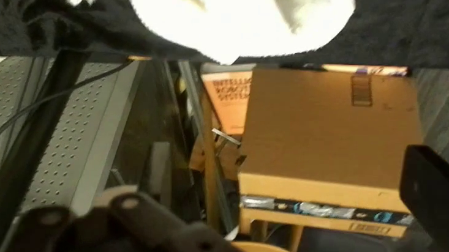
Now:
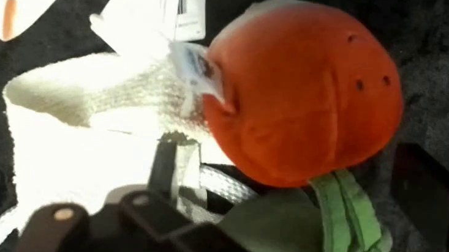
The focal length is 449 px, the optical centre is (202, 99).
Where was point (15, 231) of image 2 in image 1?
out of view
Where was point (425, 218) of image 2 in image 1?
on the gripper
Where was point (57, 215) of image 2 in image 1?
on the gripper
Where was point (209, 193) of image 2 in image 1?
out of view
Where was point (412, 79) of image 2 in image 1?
out of view
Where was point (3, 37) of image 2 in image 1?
out of view
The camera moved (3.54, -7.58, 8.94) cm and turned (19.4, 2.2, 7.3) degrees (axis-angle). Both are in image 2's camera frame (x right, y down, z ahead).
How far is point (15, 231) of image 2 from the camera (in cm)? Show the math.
Match in image 1: out of view, so can't triangulate
Estimated depth: about 33.0 cm
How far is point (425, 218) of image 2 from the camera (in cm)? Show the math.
Match in image 1: it moves with the camera, so can't triangulate
Estimated depth: about 14.0 cm
